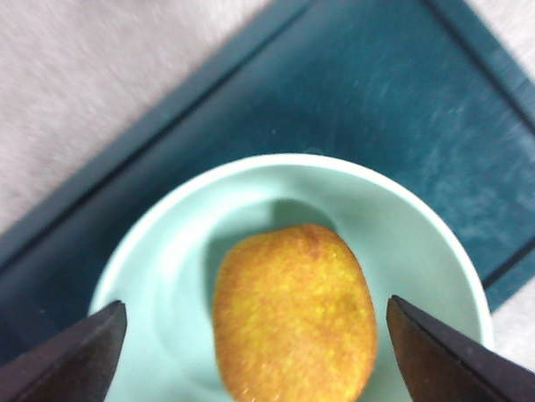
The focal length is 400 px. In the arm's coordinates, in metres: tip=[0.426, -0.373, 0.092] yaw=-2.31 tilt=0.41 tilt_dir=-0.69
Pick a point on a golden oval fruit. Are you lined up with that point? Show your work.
Golden oval fruit: at (294, 322)
Where the gripper would land: (262, 304)
Gap right in the picture ≈ 0.010 m
Gap up in the picture ≈ -0.005 m
Picture right, in the arm's axes = (cos(yaw), sin(yaw)) = (cos(-2.31), sin(-2.31)) = (-0.674, -0.739)
Picture up, in the arm's axes = (-sin(yaw), cos(yaw)) = (0.739, -0.674)
Move = gap right × picture right + gap up × picture up = 0.010 × (-0.674, -0.739) + (-0.005) × (0.739, -0.674) = (-0.010, -0.004) m
New position = tip + move = (0.426, -0.373) + (-0.010, -0.004) = (0.416, -0.377) m
Distance to move = √((-0.010)² + (-0.004)²) = 0.011 m
Lined up (within 0.02 m)? 0.011 < 0.02, so yes
